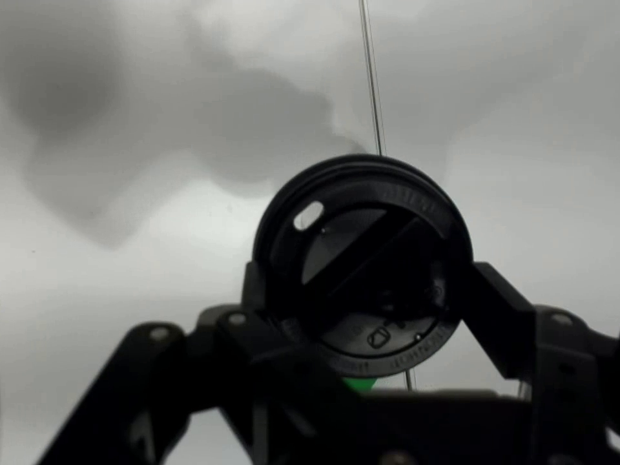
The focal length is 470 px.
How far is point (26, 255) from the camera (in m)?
0.313
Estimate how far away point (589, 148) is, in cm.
37.8
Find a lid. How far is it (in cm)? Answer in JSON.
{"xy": [371, 213], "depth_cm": 15.5}
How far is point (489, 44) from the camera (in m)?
0.344
